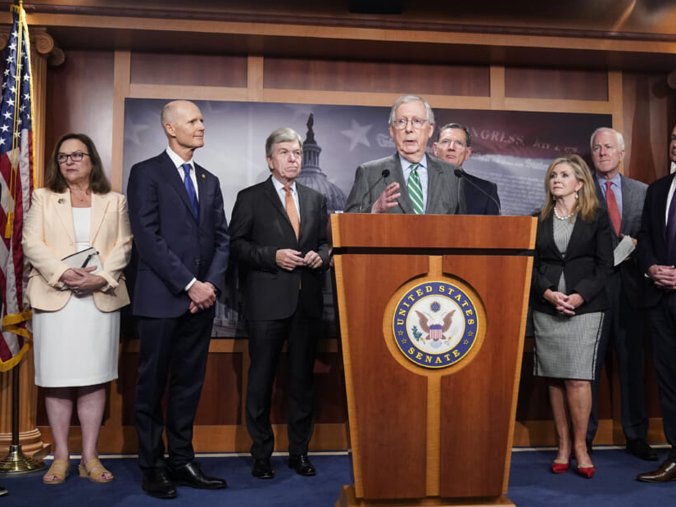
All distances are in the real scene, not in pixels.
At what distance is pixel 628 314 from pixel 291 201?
6.79 feet

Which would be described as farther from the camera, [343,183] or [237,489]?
[343,183]

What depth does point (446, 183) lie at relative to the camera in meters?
2.79

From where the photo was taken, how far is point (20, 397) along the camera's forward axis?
4.27m

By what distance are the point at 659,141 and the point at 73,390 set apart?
158 inches

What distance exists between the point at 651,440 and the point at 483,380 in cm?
279

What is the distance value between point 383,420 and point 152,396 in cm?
143

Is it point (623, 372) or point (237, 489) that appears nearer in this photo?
point (237, 489)

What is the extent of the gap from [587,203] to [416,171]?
119 centimetres

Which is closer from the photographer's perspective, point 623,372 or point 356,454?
point 356,454

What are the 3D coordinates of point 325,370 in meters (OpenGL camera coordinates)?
(-0.07, -0.74, -4.60)

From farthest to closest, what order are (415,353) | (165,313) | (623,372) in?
1. (623,372)
2. (165,313)
3. (415,353)

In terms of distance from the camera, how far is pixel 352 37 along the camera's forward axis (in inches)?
178

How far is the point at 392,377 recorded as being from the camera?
7.87 feet

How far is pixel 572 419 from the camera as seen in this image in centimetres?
358

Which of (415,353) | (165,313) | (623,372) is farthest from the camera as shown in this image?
(623,372)

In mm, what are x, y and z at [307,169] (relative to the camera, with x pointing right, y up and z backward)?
(-189, 538, -4664)

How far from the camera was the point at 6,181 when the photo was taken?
158 inches

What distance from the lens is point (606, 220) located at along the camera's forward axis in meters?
3.58

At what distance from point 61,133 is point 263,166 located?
1.30m

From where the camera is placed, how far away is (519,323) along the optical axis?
2.43m

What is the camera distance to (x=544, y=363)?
3.63 meters

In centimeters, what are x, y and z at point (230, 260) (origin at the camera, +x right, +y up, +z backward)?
(-62, -4, -429)
